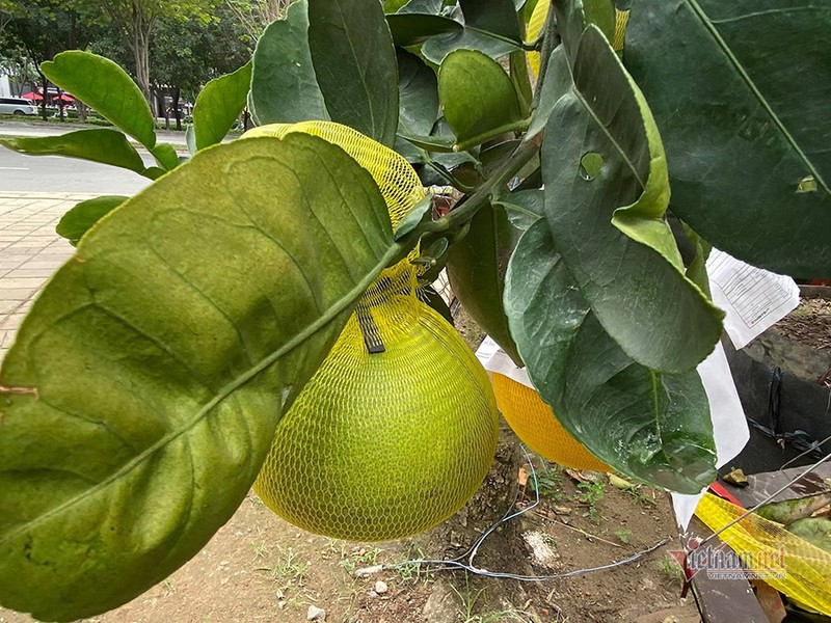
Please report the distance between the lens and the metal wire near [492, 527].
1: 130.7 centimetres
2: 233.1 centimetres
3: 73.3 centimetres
1
